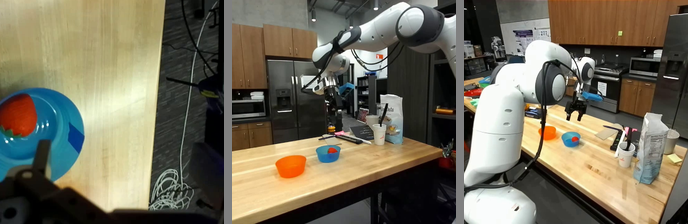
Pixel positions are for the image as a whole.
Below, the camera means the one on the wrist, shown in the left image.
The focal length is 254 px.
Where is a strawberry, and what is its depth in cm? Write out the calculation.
Pixel: (16, 115)
Endpoints: (11, 98), (21, 137)
Size in the image = √((21 - 11)² + (137 - 98)²) = 40 px
Real size ≈ 4.3 cm
Depth = focal length × real size / size in the image = 254 × 4.3 / 40 = 27.3 cm
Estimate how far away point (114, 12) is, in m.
0.327
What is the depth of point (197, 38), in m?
1.863
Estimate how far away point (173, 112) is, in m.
1.976
